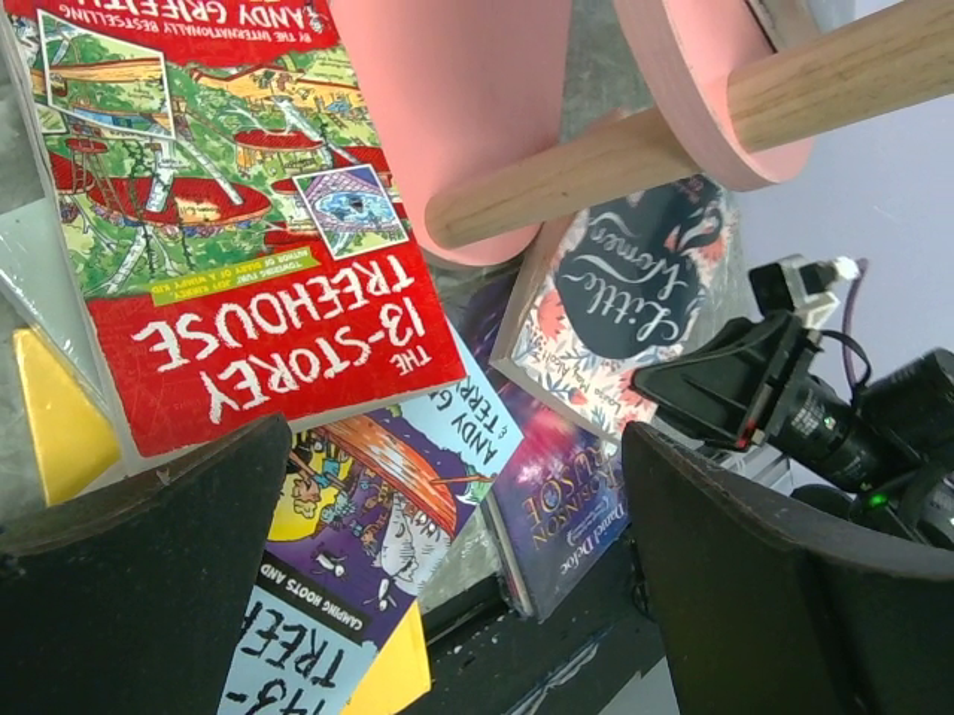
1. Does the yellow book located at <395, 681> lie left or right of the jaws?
left
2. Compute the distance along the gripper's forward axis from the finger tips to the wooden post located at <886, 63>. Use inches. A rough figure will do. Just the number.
4
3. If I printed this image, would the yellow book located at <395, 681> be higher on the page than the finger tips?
no
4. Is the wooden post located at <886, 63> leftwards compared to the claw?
no
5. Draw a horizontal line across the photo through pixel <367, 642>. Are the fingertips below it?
no
